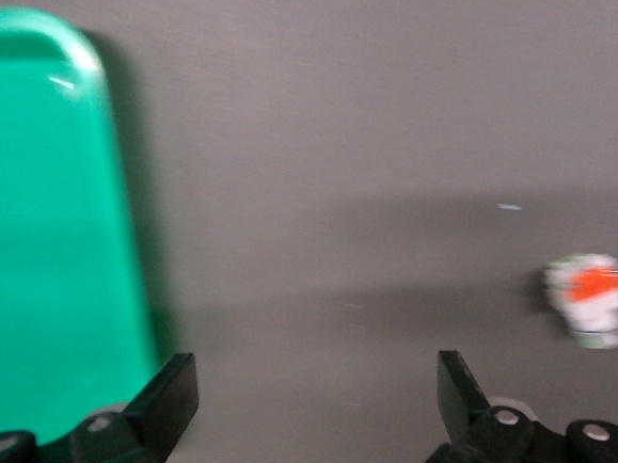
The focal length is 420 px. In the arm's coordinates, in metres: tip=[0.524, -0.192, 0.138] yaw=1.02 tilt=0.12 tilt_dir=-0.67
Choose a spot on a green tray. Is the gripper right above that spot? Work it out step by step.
Green tray: at (77, 341)
Where the gripper would land: (333, 266)
Gap right in the image ≈ -0.202 m
Gap up in the image ≈ -0.057 m
Image right, in the arm's axes = (cos(yaw), sin(yaw)) = (cos(1.02), sin(1.02)) = (0.523, 0.852)
Image up, in the arm's axes = (-sin(yaw), cos(yaw)) = (-0.852, 0.523)
Move = gap right * image right + gap up * image up = -0.202 * (0.523, 0.852) + (-0.057) * (-0.852, 0.523) = (-0.057, -0.202) m
New position = tip + move = (0.524, -0.192) + (-0.057, -0.202) = (0.467, -0.394) m
Length of the move = sqrt((-0.057)^2 + (-0.202)^2) = 0.210 m
Lined up (within 0.02 m)? 0.210 >= 0.02, so no
